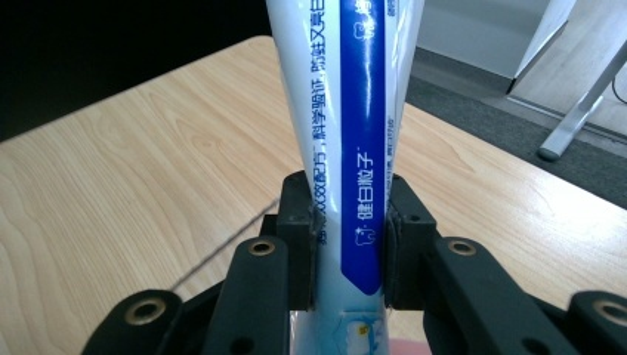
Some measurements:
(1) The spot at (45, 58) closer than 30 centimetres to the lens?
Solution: No.
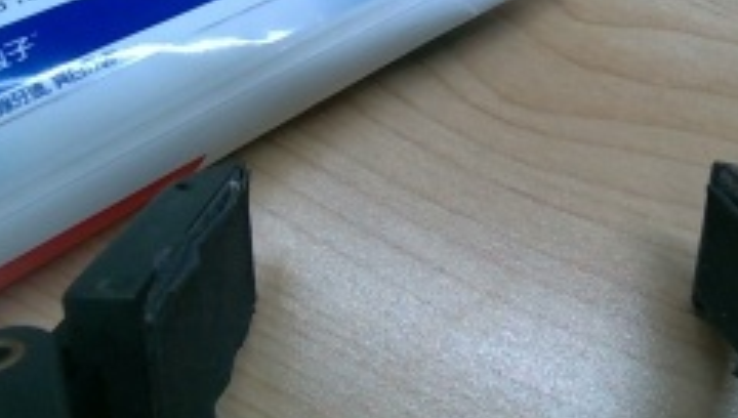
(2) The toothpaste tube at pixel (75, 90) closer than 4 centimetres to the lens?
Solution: No.
